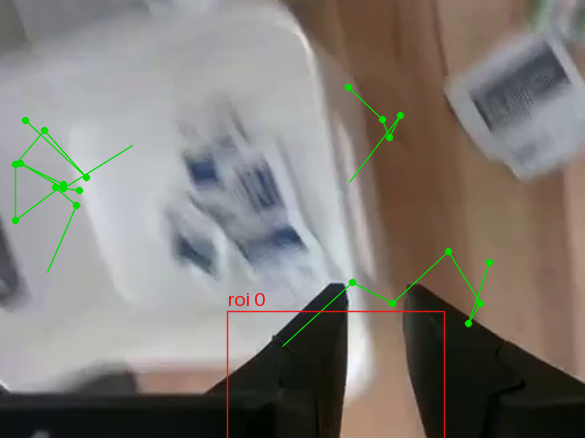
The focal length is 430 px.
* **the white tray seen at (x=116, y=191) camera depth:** 25.1 cm
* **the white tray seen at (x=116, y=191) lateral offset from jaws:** 14.3 cm to the left
